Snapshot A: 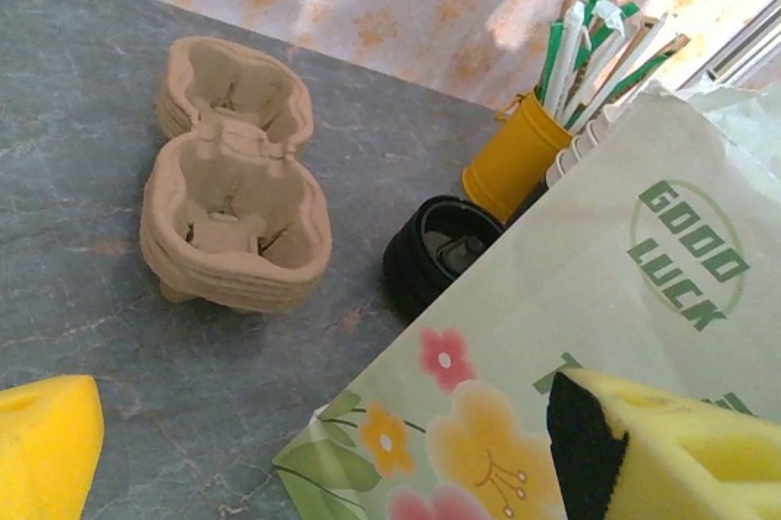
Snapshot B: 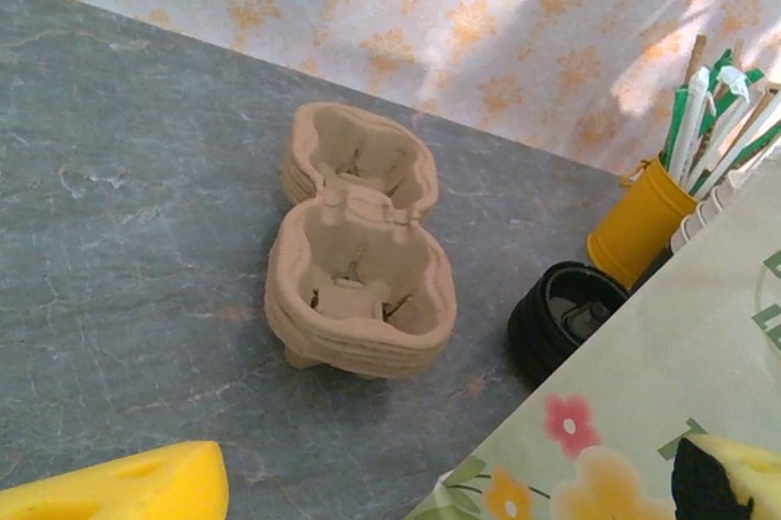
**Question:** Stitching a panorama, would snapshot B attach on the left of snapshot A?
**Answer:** yes

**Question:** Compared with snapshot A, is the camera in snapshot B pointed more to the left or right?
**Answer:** left

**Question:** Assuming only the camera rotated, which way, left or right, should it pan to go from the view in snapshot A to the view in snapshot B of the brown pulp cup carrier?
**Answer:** left

